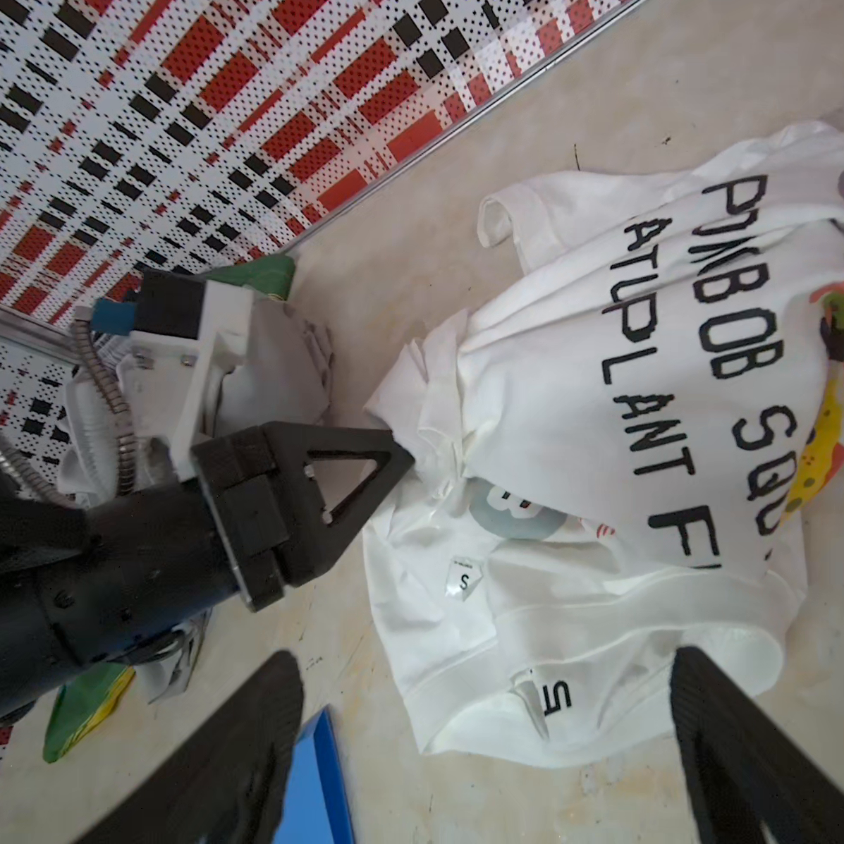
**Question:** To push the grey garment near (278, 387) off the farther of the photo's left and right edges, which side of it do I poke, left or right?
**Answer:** Left.

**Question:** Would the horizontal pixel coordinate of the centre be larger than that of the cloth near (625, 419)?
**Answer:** No.

